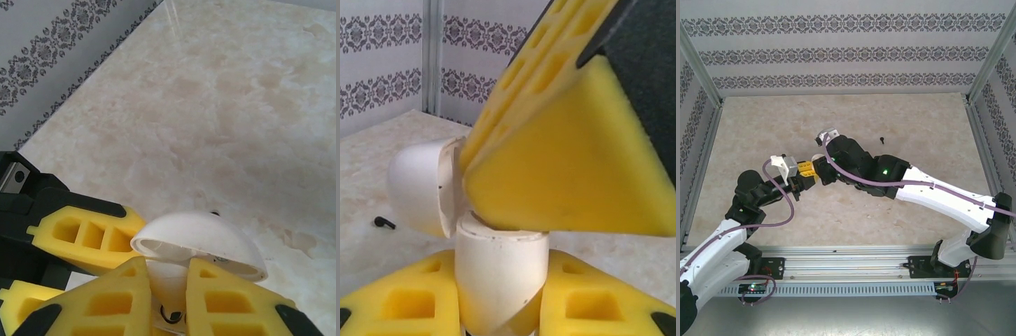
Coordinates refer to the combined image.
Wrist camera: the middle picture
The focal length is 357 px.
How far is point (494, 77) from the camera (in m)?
0.873
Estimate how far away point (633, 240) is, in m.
0.525
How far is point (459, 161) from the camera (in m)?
0.084
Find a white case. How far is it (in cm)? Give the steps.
Pixel: (485, 248)
Edge pixels: (455, 277), (544, 281)
Span in the image = sqrt((544 - 455)^2 + (281 - 277)^2) = 89 px
True span ≈ 1.8 cm
Depth = focal length * true span / span in the image = 357 * 1.8 / 89 = 7.2 cm
